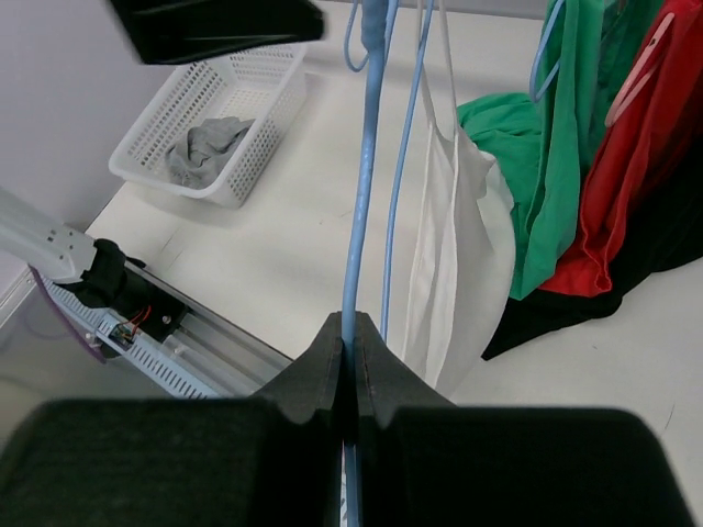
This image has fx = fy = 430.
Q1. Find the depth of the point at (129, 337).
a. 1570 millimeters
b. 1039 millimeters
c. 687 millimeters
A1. c.

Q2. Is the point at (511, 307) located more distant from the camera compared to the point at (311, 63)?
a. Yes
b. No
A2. b.

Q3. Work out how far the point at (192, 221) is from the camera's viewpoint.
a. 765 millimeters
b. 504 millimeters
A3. a.

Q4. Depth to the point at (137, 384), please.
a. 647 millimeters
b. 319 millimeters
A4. a.

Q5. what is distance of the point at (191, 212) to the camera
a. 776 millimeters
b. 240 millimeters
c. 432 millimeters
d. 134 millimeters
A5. a.

